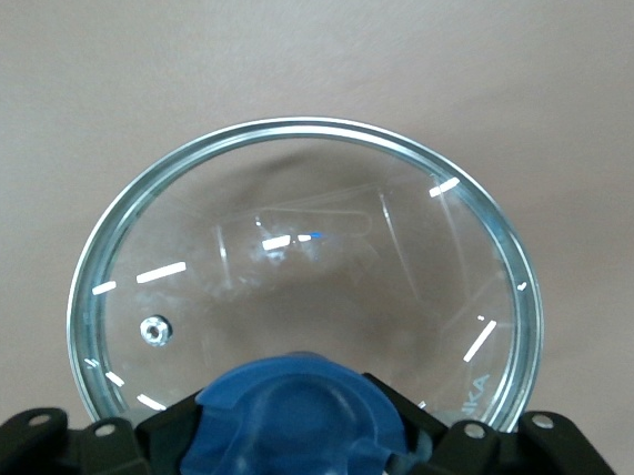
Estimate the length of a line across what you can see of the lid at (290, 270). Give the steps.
Real span: about 18.1 cm
Endpoints: (76, 267), (533, 275)
Span in pixels = sqrt((533 - 76)^2 + (275 - 267)^2) = 457 px
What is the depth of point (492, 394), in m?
0.214
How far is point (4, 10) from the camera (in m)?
0.220
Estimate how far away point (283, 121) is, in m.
0.161
